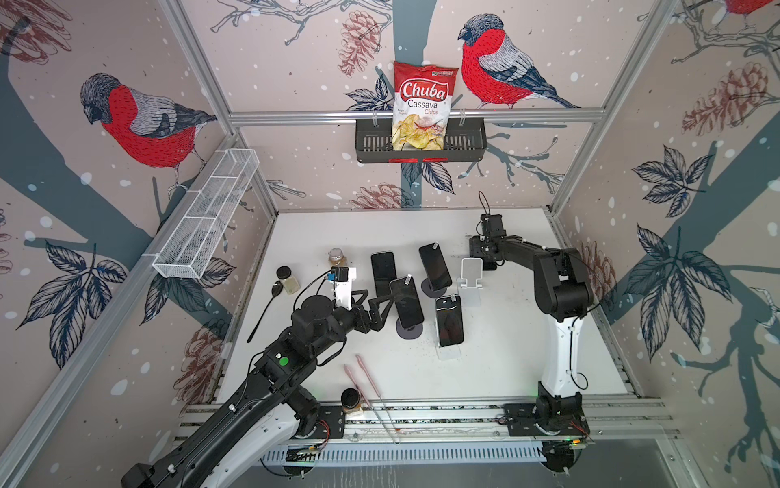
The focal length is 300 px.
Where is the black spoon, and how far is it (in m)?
(276, 288), 0.988 m
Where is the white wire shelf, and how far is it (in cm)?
(204, 226), 76.9 cm
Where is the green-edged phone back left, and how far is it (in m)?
(384, 269), 0.897 m
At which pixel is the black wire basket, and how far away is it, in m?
(465, 140), 0.959 m
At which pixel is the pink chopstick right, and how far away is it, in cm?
(361, 368), 82.3 cm
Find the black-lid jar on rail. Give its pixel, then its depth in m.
(350, 396), 0.701 m
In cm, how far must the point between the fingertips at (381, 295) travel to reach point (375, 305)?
10.2
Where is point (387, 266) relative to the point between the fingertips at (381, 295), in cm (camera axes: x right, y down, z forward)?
0.8, -4.9, 18.3
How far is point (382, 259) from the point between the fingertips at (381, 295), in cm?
19.2
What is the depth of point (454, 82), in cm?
85.7
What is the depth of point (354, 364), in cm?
83.7
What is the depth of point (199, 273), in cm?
66.4
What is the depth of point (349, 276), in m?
0.63
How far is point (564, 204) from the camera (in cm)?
122.1
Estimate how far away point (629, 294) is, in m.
0.87
